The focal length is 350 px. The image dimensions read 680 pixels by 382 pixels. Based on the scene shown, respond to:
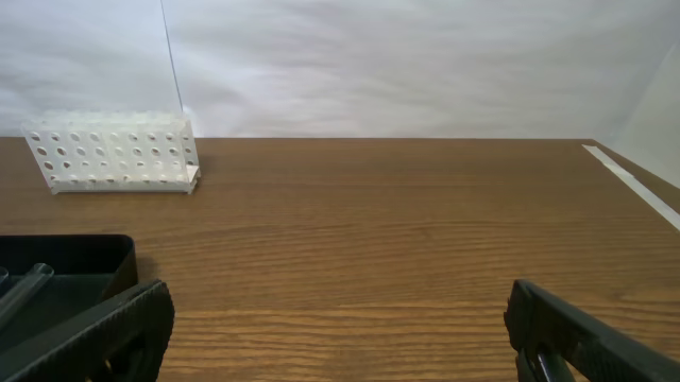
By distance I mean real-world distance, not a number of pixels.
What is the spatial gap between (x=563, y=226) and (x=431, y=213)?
16.5 cm

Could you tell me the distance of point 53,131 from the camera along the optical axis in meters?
0.406

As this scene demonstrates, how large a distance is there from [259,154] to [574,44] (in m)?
0.564

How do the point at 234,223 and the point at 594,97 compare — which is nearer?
the point at 234,223

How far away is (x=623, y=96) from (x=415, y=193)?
0.493 metres

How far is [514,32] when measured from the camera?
0.566 m

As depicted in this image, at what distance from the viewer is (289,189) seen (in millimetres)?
480

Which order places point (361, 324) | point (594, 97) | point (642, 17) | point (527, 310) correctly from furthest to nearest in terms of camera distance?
point (594, 97) > point (642, 17) > point (361, 324) > point (527, 310)

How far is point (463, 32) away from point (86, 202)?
0.600 metres

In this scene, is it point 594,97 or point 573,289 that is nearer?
point 573,289

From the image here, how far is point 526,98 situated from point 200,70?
1.874 ft

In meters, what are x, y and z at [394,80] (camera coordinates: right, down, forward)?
(0.093, -0.196, 0.592)

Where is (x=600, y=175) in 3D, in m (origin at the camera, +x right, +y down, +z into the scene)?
(0.422, -0.031, 0.557)

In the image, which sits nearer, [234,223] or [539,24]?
[234,223]

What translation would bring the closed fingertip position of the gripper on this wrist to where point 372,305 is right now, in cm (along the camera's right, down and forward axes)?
(2.9, 7.2, 21.8)

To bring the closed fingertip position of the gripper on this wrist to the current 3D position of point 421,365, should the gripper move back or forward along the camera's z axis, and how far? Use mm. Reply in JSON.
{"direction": "forward", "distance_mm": 170}

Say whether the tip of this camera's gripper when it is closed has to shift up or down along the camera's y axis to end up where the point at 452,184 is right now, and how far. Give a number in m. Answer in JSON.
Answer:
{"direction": "up", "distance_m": 0.044}

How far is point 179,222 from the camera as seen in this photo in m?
0.407

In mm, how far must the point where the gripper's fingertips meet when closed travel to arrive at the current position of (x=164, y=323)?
47

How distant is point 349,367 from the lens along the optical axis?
10.36 inches

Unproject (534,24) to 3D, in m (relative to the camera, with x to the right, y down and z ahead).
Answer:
(0.318, -0.278, 0.562)

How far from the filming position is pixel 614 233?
16.77 inches

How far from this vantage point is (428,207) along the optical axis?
45.7 centimetres

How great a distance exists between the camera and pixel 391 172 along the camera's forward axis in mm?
536

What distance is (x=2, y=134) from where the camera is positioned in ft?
1.913

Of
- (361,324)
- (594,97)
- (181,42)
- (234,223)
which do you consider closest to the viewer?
(361,324)

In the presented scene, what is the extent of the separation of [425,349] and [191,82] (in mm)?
523
